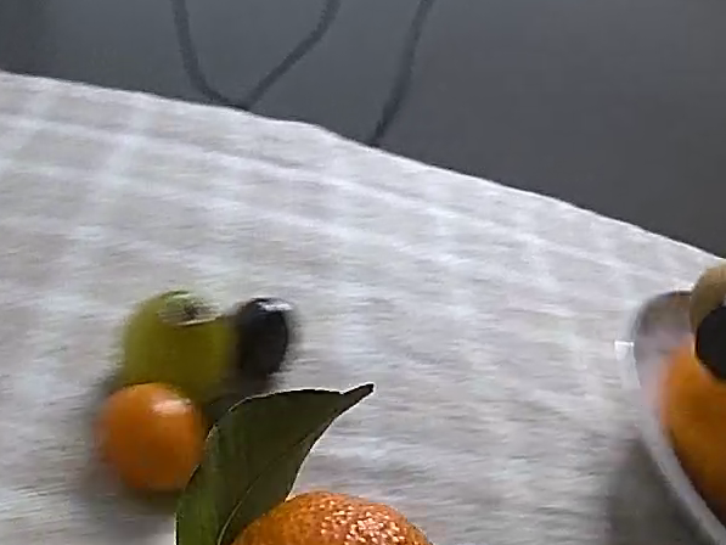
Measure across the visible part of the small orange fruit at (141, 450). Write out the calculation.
Physical span ~ 2.7 cm
Edge pixels: (124, 487), (171, 389)
Span in pixels = sqrt((171 - 124)**2 + (487 - 389)**2) = 109 px
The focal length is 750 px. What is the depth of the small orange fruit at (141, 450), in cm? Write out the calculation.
Distance from the camera = focal length * physical span / span in pixels = 750 * 2.7 / 109 = 18.6 cm
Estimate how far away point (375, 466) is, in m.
0.215
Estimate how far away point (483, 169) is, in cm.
68.6
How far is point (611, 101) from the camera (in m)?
0.636
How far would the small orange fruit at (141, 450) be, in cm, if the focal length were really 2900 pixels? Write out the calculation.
Distance from the camera = focal length * physical span / span in pixels = 2900 * 2.7 / 109 = 71.8 cm
